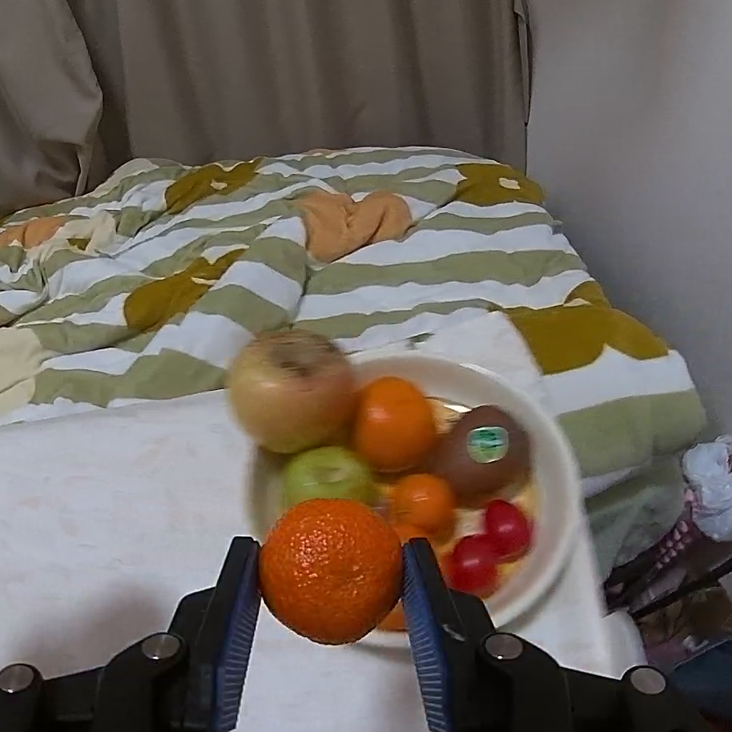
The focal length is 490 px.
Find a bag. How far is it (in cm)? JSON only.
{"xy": [723, 484], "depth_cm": 54.1}
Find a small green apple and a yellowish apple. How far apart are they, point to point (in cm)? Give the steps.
Small green apple: at (327, 476), depth ~ 26.0 cm
Yellowish apple: at (295, 396), depth ~ 25.2 cm
Difference across the image ~ 4.5 cm
Depth difference = 26.0 - 25.2 = 0.8 cm
Total distance = sqrt(difference across the image**2 + depth difference**2) = sqrt(4.5**2 + 0.8**2) = 4.6 cm
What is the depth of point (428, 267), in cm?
76.2
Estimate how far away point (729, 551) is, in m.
0.578
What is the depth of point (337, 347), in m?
0.274
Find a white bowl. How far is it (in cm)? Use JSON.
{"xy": [555, 524], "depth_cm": 25.6}
